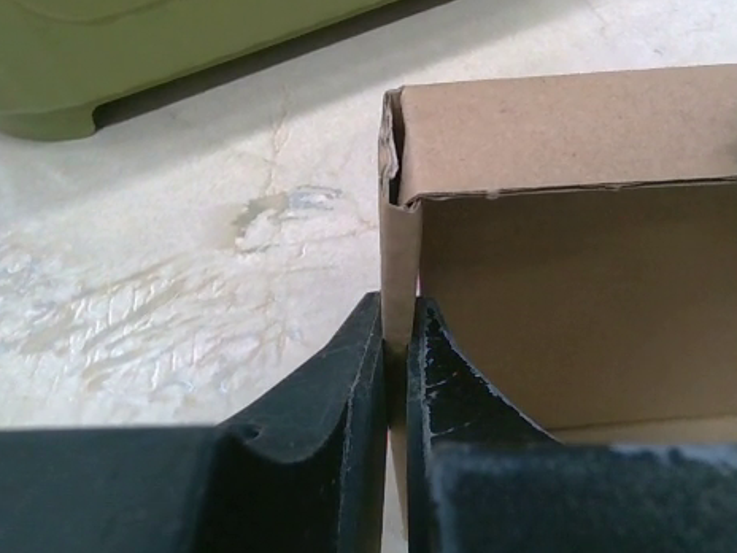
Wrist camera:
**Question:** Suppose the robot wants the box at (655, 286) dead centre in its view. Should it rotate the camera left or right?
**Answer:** Right.

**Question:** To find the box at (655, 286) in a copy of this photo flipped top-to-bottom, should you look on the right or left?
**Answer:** Right.

